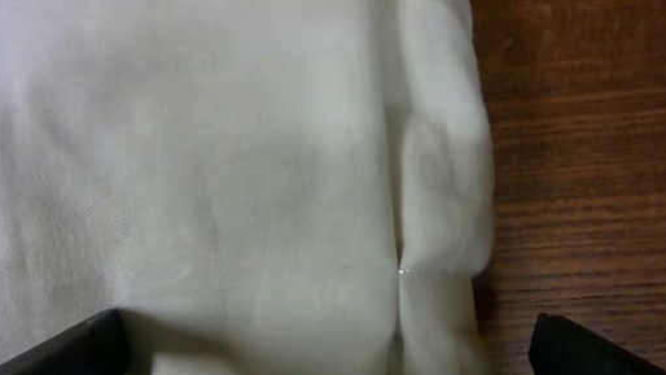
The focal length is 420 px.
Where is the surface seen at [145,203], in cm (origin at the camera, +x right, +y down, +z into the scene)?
(-4.6, 0.4, 10.3)

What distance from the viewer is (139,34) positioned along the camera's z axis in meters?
0.10

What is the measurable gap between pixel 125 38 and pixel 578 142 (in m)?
0.12

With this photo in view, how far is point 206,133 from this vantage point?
104 mm

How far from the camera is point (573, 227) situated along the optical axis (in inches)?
4.50

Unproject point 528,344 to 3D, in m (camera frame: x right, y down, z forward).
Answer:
(0.053, 0.043, 0.114)

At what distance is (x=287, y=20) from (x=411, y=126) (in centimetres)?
4.0

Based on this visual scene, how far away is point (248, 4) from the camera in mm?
103

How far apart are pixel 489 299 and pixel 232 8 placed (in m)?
0.10

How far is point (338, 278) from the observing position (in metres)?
0.10

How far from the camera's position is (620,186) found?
0.373 feet

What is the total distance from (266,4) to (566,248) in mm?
102

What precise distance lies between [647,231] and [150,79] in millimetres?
137

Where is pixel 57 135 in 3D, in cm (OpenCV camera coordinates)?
(-6.9, -1.3, 10.5)

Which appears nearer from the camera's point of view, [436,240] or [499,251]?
[436,240]

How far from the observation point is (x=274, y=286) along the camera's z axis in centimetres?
9.8

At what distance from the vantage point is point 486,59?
0.388ft

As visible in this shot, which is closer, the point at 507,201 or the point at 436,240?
the point at 436,240

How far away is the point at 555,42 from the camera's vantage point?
11.7 cm
